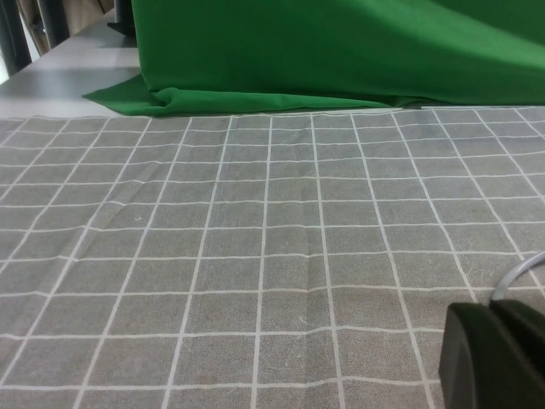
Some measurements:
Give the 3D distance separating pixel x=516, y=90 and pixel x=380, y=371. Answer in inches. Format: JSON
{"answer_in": 16.8}
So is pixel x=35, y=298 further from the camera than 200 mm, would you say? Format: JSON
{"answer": true}
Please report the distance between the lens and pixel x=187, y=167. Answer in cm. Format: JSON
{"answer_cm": 50.2}
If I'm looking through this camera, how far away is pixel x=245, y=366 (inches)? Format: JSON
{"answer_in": 11.7}
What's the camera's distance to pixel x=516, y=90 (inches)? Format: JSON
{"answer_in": 22.8}
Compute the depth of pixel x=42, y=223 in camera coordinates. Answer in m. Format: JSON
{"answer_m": 0.436}
